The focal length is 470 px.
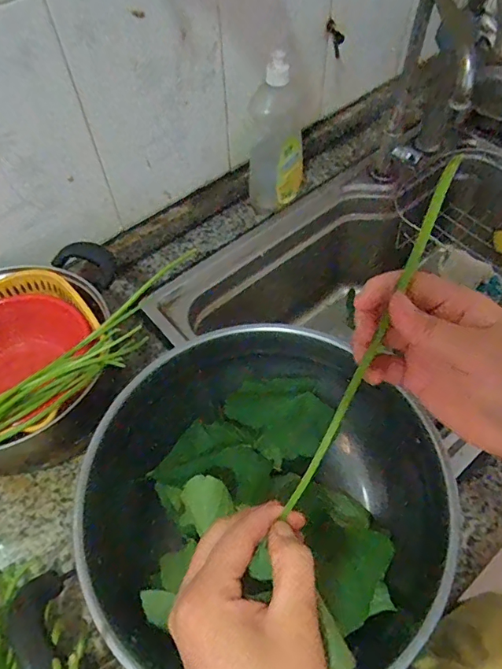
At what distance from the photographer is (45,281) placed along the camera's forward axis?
1.851 feet

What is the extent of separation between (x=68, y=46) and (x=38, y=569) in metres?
0.55

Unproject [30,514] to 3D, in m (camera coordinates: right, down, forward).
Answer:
(-0.246, 0.201, 0.522)

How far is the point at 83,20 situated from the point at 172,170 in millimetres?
233

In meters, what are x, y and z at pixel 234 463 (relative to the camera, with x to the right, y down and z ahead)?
(-0.018, 0.138, 0.497)

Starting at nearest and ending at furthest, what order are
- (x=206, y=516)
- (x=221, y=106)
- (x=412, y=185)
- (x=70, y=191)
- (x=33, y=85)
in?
(x=206, y=516)
(x=33, y=85)
(x=70, y=191)
(x=221, y=106)
(x=412, y=185)

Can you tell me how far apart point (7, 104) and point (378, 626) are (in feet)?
2.02

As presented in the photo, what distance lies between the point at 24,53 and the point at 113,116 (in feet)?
0.40

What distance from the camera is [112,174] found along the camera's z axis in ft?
2.05

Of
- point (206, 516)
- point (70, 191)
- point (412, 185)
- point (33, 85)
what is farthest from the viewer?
point (412, 185)

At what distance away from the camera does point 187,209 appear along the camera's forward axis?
2.467ft

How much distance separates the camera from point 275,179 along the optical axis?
0.75 meters

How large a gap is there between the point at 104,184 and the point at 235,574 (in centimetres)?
54.2

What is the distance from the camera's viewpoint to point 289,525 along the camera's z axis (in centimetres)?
25.5

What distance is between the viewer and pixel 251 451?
50.7cm

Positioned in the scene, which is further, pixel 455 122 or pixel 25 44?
pixel 455 122

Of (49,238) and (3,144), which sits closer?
(3,144)

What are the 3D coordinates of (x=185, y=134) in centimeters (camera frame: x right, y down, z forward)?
(-9.3, -28.3, 66.2)

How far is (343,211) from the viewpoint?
85.7cm

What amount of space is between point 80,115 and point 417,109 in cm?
62.3

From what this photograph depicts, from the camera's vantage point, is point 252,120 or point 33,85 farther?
point 252,120

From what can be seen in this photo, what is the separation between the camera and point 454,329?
25.2cm

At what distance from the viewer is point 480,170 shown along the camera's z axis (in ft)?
3.00
